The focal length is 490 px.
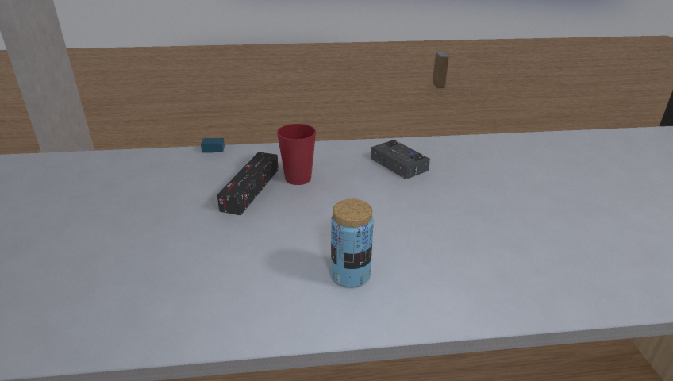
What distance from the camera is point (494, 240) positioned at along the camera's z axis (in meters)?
0.89

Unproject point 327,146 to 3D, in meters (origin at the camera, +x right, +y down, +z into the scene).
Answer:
(-0.023, -0.109, 1.214)

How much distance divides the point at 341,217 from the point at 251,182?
324 millimetres

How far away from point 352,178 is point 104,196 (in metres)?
0.52

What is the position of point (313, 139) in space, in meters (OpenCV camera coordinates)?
(-0.048, -0.105, 1.007)

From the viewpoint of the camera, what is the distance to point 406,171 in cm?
106.4

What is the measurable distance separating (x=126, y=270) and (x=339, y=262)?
35.6 centimetres

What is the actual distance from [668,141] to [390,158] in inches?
29.43

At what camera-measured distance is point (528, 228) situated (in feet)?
3.03

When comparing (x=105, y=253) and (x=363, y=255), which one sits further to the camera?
(x=105, y=253)

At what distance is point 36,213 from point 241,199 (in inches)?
15.84

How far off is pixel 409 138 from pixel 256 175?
44.3 cm

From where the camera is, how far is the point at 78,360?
0.65 metres

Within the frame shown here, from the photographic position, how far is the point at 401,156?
3.607ft

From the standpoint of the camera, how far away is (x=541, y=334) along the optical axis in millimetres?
704

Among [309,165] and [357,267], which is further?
[309,165]

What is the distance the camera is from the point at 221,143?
1.17 meters

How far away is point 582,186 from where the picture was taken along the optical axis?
105.5 centimetres

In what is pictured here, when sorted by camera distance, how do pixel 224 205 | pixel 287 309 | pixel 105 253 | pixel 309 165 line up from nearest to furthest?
1. pixel 287 309
2. pixel 105 253
3. pixel 224 205
4. pixel 309 165

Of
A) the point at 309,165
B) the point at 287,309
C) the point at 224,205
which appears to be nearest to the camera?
the point at 287,309

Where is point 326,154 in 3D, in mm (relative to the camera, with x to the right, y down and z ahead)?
(-24, -87, 1177)

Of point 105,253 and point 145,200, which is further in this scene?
point 145,200

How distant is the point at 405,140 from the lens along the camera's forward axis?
4.086 ft
